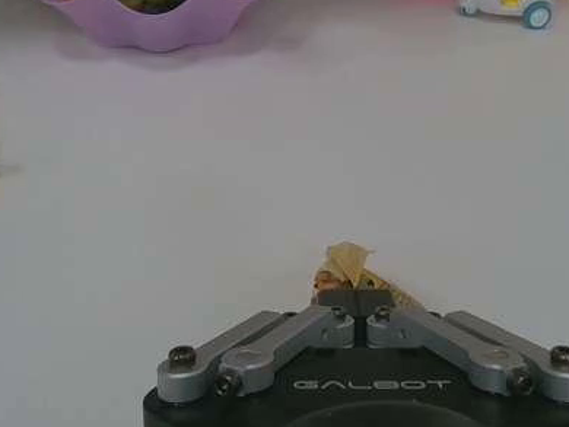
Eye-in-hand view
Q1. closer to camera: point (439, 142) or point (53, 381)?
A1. point (53, 381)

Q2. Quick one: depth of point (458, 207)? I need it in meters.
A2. around 0.33 m

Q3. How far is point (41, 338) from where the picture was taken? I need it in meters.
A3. around 0.26 m

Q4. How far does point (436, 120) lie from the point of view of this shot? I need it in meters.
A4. around 0.40 m

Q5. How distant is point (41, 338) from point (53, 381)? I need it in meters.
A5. around 0.02 m

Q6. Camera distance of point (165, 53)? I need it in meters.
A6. around 0.45 m

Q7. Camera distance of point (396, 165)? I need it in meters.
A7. around 0.35 m

